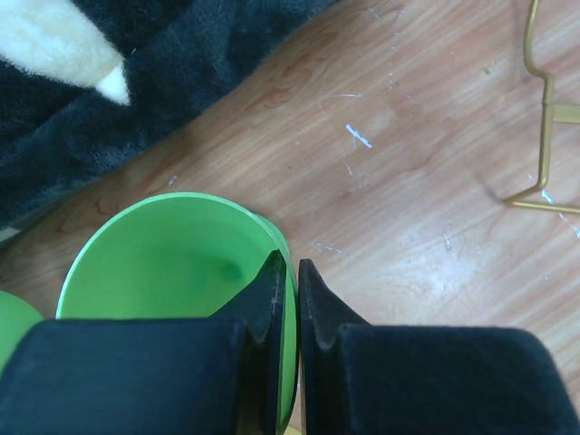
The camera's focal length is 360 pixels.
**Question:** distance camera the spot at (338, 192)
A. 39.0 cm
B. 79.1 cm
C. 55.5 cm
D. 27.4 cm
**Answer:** D

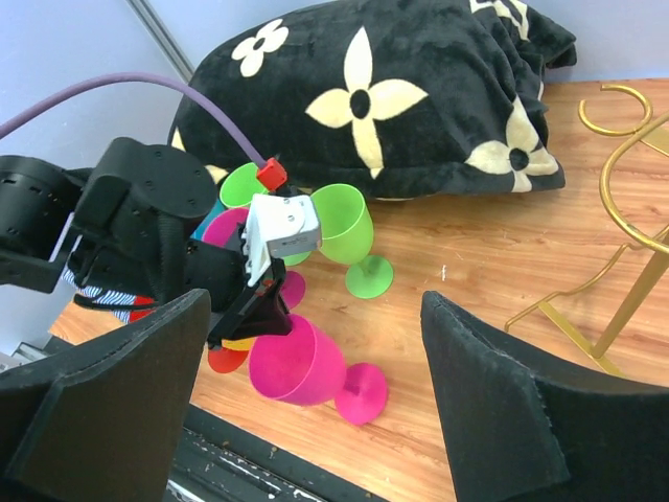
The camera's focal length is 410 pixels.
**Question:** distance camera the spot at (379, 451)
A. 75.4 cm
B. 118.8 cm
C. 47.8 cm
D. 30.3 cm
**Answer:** C

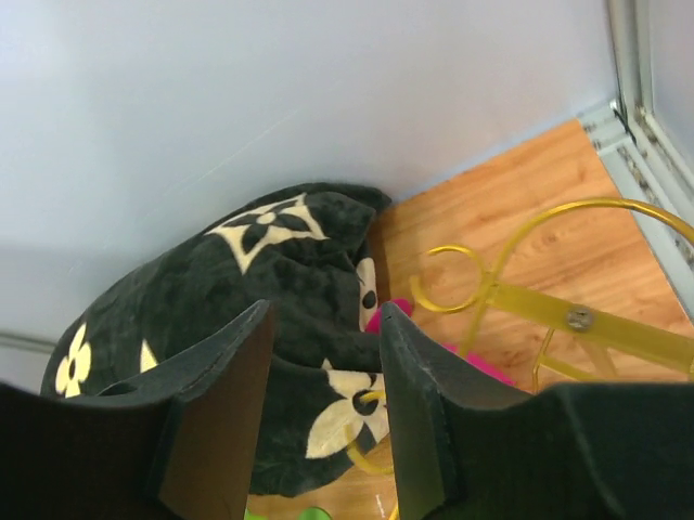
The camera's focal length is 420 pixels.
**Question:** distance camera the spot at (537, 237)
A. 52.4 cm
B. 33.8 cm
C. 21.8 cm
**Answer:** A

